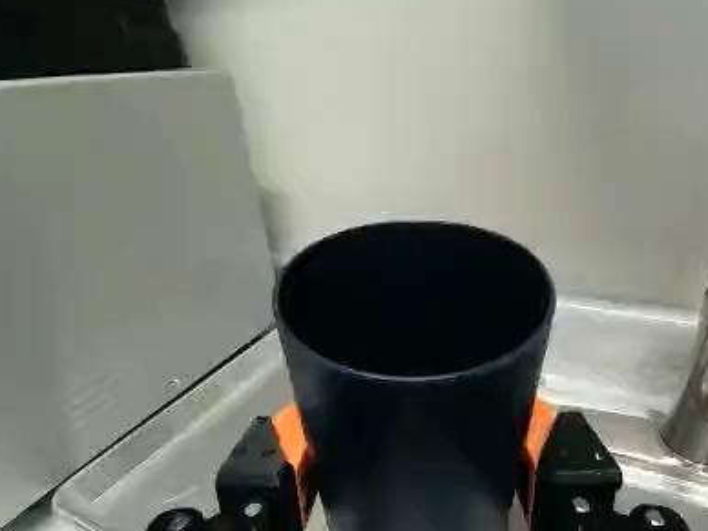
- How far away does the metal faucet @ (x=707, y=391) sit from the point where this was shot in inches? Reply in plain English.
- The distance from the camera to the metal faucet @ (x=707, y=391) is 11.4 inches.
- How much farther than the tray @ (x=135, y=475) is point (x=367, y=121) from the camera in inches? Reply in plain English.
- The difference in camera distance, point (x=367, y=121) minus the tray @ (x=135, y=475), is 3.9 inches.
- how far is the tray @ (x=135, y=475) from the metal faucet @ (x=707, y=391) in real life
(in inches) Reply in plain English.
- A straight line from the metal faucet @ (x=707, y=391) to the tray @ (x=135, y=475) would be 19.3 inches long.
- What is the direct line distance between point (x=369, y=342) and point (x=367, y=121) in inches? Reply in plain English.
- Measured point to point, point (x=369, y=342) and point (x=367, y=121) are 15.7 inches apart.
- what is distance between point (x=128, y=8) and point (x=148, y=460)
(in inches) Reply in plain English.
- Straight-line distance, point (x=128, y=8) to point (x=148, y=460): 16.2 inches.
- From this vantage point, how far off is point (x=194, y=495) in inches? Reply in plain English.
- The camera sees point (x=194, y=495) at a depth of 14.9 inches.
